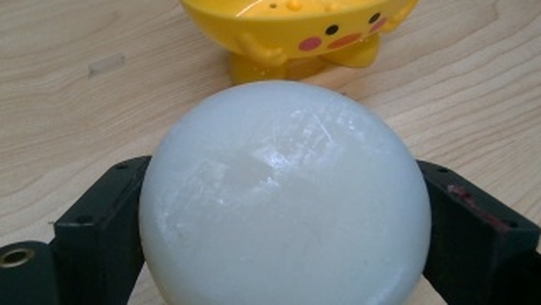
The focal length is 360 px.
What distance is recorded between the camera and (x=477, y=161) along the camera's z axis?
186mm

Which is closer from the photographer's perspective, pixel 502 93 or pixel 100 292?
pixel 100 292

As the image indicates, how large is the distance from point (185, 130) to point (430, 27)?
207mm

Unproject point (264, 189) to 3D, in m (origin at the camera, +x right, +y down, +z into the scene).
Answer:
(-0.001, 0.008, 0.073)

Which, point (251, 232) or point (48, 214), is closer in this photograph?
point (251, 232)

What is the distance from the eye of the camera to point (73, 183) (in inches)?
6.29

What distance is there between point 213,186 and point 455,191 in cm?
5.3

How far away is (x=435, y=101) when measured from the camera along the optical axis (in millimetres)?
203

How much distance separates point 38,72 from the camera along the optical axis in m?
0.190

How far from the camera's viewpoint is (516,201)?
176 mm

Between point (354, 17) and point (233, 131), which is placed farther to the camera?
point (354, 17)

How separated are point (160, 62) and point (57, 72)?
0.057 metres

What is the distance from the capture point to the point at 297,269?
0.069 meters

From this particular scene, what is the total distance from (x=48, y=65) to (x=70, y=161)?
0.067m

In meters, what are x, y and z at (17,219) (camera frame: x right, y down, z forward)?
(-0.112, 0.030, 0.149)

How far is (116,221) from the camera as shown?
0.229ft

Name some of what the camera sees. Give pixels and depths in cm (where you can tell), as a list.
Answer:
- small yellow bowl (304, 10)
- white ball (284, 222): 7.1 cm

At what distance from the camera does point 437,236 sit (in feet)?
0.278
